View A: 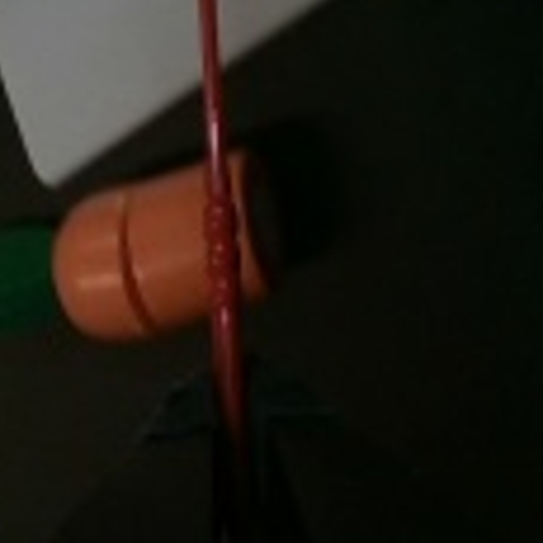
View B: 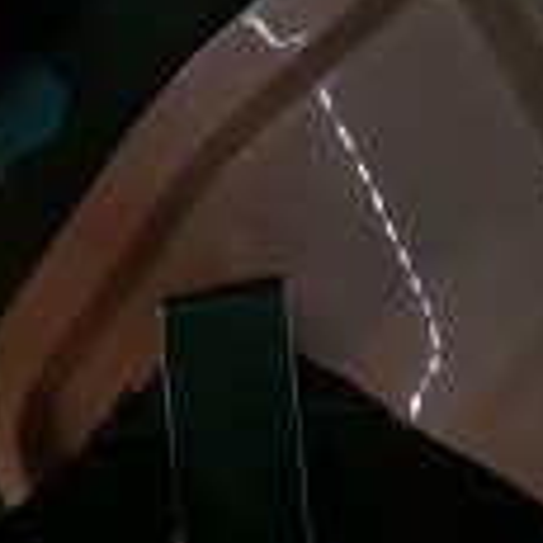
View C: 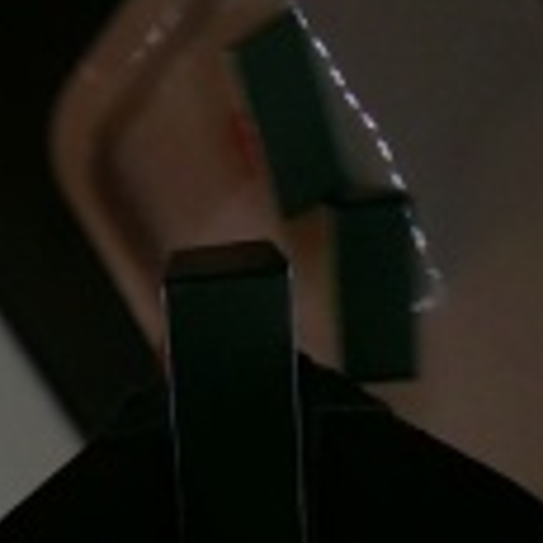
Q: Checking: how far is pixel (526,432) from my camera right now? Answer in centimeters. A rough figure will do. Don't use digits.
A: Twenty-four centimetres.
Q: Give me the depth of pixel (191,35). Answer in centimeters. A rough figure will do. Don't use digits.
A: Twenty-two centimetres.
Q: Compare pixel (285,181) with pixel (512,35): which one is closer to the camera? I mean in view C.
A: Pixel (285,181).
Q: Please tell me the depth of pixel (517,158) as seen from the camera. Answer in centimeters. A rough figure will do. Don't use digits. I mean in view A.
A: Twenty-one centimetres.
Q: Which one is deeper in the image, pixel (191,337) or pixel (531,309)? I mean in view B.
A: Pixel (531,309).
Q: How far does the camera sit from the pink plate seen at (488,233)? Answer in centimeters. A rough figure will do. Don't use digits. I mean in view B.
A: Eighteen centimetres.
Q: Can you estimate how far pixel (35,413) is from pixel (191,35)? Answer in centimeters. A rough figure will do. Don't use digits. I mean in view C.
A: Ten centimetres.
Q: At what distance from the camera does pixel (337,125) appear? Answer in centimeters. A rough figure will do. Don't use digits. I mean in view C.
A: Twenty-two centimetres.
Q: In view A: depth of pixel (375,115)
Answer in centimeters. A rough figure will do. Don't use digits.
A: Twenty-two centimetres.
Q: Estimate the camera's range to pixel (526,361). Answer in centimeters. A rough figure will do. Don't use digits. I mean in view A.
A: Twenty-two centimetres.
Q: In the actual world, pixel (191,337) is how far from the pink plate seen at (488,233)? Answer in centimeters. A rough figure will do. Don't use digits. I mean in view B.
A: Ten centimetres.
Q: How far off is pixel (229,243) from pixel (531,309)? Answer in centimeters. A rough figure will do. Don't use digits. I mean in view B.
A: Seven centimetres.
